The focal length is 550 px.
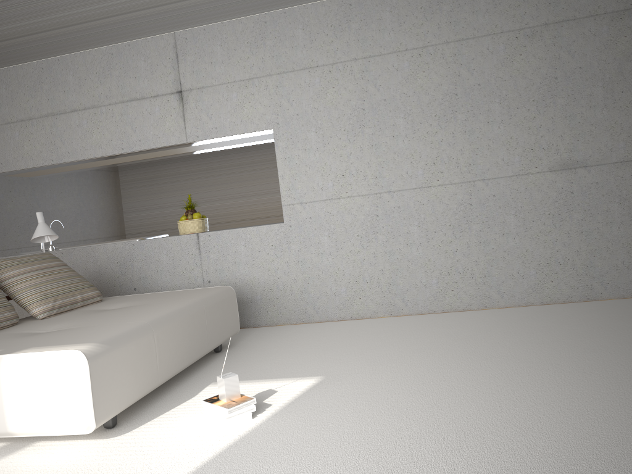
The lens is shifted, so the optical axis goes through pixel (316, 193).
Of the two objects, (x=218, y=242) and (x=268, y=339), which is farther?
(x=218, y=242)

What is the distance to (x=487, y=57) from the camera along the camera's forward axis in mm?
5038

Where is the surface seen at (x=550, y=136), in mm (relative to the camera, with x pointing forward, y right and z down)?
(4914, 2115, -516)

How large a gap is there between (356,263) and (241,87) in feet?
6.95

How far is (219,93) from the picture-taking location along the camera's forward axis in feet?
18.4

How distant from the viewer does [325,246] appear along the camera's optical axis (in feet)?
17.6

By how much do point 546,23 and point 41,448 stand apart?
5.01 metres

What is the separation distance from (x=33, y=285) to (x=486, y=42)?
14.5ft

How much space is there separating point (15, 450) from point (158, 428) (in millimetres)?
768

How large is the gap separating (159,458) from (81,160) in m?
4.17

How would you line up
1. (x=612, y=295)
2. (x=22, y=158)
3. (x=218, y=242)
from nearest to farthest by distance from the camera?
(x=612, y=295), (x=218, y=242), (x=22, y=158)

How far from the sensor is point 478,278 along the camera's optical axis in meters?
5.04

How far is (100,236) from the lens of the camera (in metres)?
9.64

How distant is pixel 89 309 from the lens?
449 cm

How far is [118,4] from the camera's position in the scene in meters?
4.89

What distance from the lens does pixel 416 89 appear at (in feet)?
17.0

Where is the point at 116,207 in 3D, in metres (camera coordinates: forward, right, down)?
(10.21, -3.74, 0.26)

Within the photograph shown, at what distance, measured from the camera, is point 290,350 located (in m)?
4.40

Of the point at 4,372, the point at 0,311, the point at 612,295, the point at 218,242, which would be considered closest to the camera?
the point at 4,372

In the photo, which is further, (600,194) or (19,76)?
(19,76)

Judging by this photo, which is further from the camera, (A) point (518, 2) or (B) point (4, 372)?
(A) point (518, 2)

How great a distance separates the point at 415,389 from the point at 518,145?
273 cm

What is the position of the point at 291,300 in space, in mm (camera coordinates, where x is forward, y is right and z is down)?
(5437, -243, 1072)
